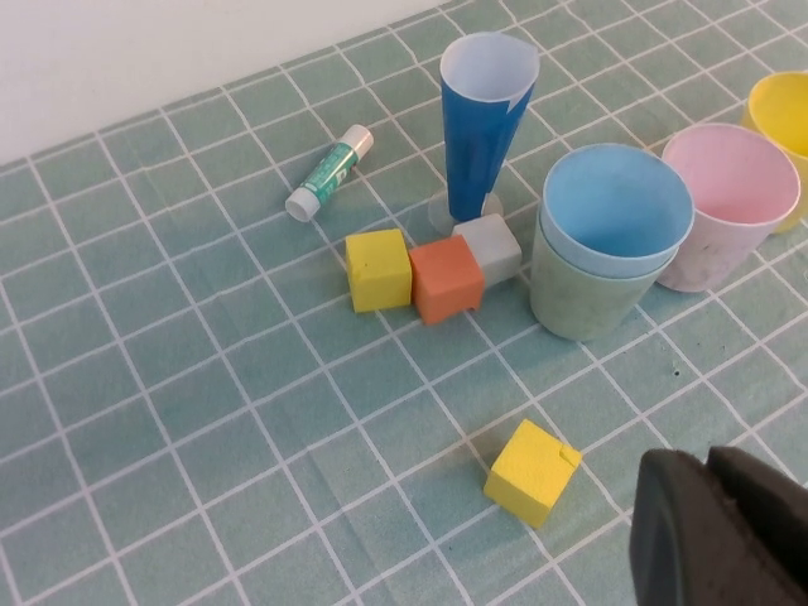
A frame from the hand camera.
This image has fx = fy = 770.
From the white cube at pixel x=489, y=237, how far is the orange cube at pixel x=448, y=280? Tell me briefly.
Roughly 4.7 cm.
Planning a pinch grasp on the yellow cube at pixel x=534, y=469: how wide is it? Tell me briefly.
Maybe 3.5 cm.
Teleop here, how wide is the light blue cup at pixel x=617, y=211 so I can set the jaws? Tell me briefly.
The light blue cup at pixel x=617, y=211: about 7.6 cm.
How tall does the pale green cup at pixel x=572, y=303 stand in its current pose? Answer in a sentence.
Its top is 7.9 cm up.
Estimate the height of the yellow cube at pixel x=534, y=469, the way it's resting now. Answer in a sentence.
Its top is 3.6 cm up.
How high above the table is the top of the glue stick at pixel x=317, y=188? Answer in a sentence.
It reaches 2.0 cm.
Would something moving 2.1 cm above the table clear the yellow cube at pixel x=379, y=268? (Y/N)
N
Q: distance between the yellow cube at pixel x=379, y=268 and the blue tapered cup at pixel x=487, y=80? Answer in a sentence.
I'd say 12.5 cm.
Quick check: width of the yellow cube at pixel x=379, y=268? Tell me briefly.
Around 3.7 cm, I'd say.
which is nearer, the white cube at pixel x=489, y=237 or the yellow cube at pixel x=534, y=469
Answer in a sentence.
The yellow cube is nearer the lens.
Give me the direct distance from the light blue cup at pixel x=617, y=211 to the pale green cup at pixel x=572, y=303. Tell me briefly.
Around 6.3 cm.
